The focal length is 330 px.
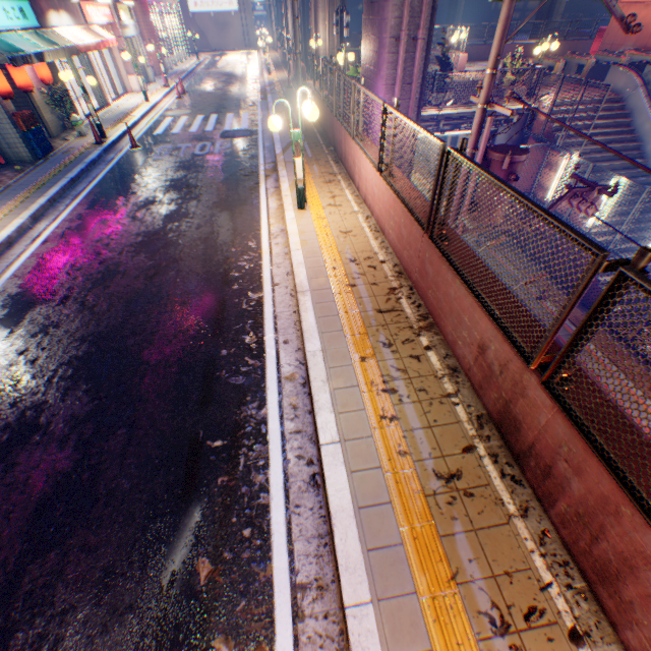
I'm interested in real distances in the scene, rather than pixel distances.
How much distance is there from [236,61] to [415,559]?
45.9 m

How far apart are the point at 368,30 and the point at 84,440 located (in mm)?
14041

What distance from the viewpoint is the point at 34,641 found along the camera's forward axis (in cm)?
267

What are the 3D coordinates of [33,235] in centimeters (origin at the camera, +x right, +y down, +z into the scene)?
(-694, -214, 772)

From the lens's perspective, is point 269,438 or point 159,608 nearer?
point 159,608

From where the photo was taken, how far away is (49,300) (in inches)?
233

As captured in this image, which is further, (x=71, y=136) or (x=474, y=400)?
(x=71, y=136)

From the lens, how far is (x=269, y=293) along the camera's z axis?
5902 millimetres

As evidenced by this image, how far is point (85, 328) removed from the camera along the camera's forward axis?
5371mm

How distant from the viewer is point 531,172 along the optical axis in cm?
1556

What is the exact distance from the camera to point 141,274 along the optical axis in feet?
21.2

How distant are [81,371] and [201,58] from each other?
4558cm

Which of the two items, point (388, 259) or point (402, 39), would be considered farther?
point (402, 39)

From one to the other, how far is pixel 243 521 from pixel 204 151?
508 inches

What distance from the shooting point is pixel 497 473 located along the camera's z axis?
10.9 ft

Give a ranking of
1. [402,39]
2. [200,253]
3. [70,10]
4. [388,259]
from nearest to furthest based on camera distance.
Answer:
[388,259]
[200,253]
[402,39]
[70,10]

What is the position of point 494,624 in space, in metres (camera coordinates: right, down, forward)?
(1.31, 2.31, 2.51)

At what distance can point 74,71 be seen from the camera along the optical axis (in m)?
15.1

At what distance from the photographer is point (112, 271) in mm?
6562

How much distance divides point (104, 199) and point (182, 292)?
563cm

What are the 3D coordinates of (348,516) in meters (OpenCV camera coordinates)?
(0.22, 1.80, 3.08)

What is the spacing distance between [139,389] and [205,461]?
5.09 ft

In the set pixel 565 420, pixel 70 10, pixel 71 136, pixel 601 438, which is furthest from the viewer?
pixel 70 10
